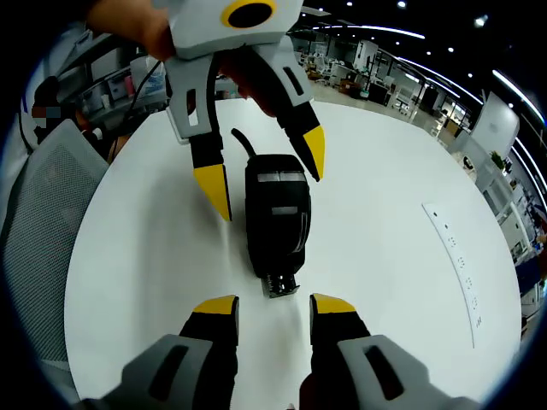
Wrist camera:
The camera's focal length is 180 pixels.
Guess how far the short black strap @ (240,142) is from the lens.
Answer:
11.3 inches
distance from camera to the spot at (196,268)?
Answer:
5.9 inches
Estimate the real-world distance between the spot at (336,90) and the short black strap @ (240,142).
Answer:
184.0 inches
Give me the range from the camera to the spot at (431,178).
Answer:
12.2 inches
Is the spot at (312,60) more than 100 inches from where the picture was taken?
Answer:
Yes
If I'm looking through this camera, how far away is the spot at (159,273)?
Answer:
5.5 inches
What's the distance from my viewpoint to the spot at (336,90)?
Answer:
142.6 inches
